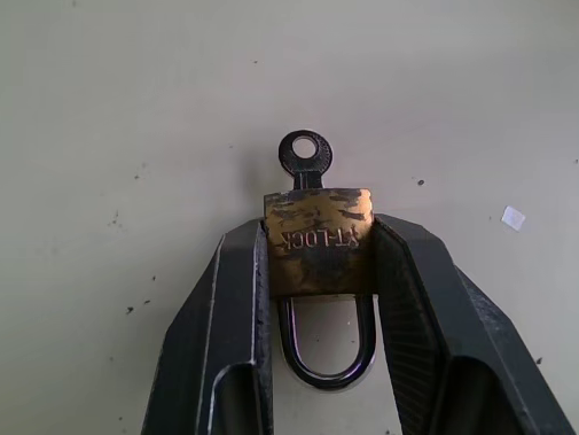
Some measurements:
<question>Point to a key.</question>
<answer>(307, 157)</answer>
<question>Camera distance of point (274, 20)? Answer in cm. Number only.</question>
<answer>12.7</answer>
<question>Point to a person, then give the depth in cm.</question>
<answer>Person not found.</answer>
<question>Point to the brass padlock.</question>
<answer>(317, 240)</answer>
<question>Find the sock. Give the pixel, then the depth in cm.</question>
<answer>Not in the image.</answer>
